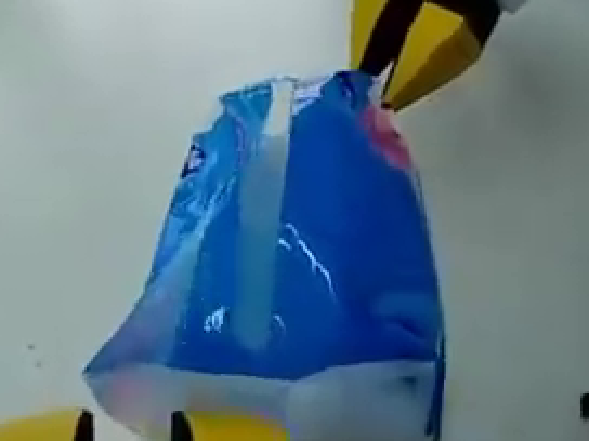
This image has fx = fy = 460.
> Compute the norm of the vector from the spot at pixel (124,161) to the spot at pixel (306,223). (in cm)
17.7 cm
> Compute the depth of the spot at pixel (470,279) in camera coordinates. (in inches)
6.9 in
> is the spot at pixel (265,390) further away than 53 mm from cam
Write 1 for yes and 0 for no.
1
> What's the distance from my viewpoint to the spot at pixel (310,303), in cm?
10.8 cm
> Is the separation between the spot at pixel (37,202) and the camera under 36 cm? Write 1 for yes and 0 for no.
1
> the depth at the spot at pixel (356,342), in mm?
107 mm
